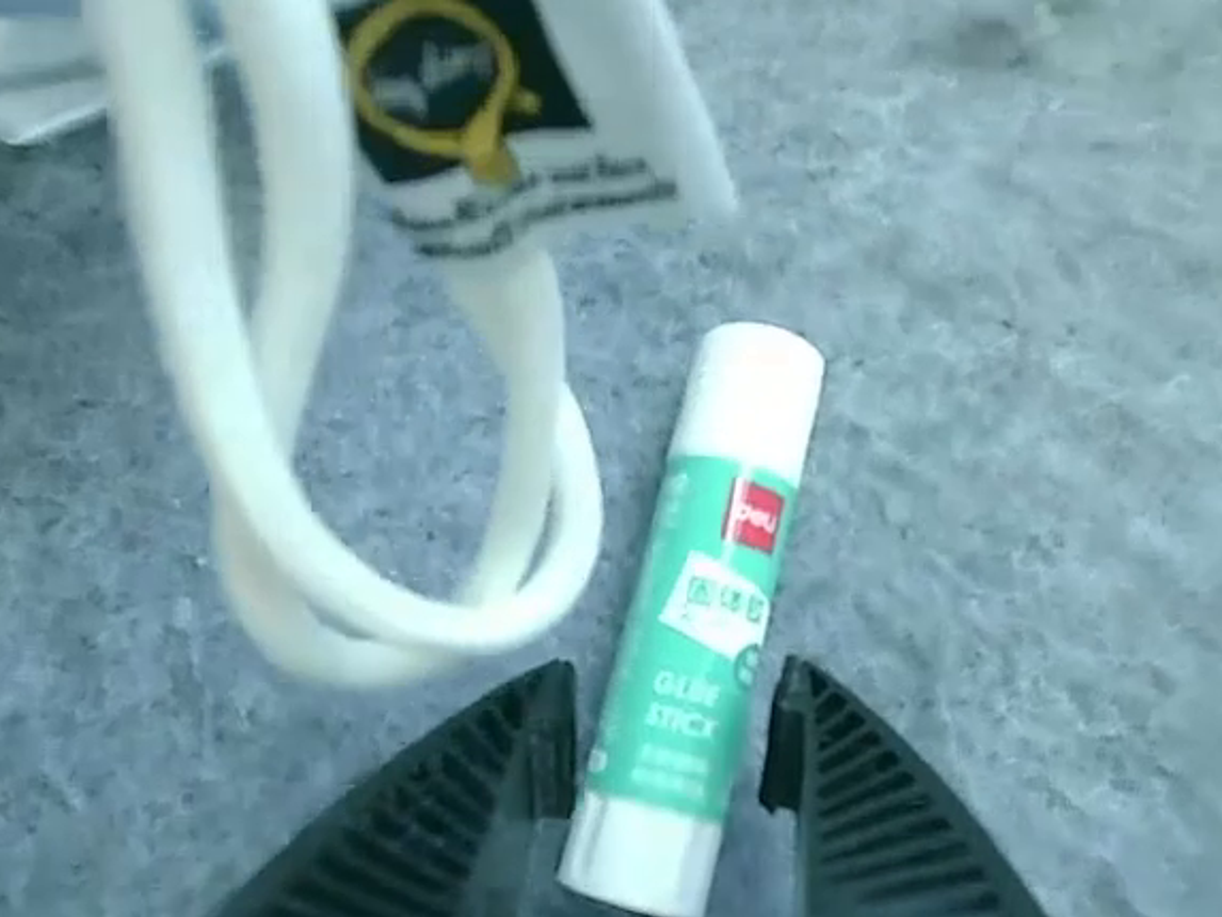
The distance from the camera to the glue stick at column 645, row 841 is 12.3 centimetres.
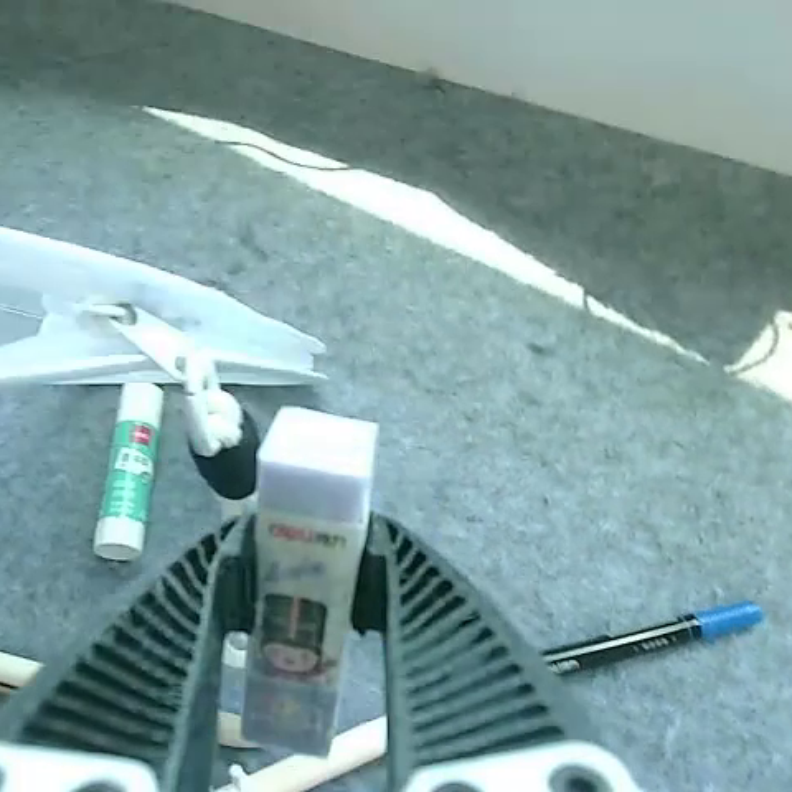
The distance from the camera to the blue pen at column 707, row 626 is 28.2 centimetres.
